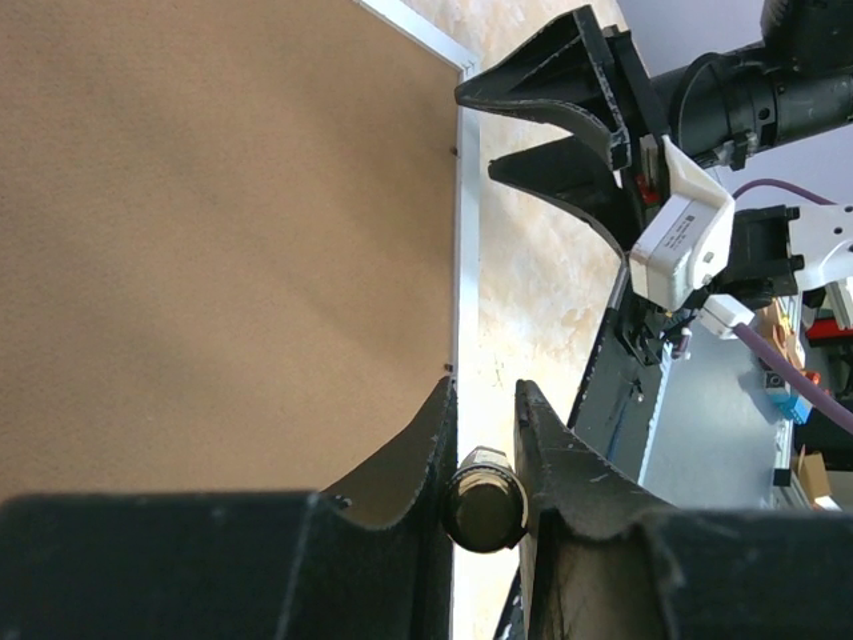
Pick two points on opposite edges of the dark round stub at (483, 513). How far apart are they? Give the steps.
Physical size ≈ 1.5 cm
Endpoints: (483, 467), (483, 552)
Size in the image = 552 - 467 = 85 px
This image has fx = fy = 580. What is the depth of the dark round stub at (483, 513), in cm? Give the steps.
Depth = focal length × physical size / size in the image = 580 × 1.5 / 85 = 10.2 cm
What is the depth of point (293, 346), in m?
0.28
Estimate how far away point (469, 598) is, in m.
0.37
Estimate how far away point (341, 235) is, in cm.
30.2
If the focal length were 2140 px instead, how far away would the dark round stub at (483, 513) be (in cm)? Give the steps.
Depth = focal length × physical size / size in the image = 2140 × 1.5 / 85 = 37.8 cm
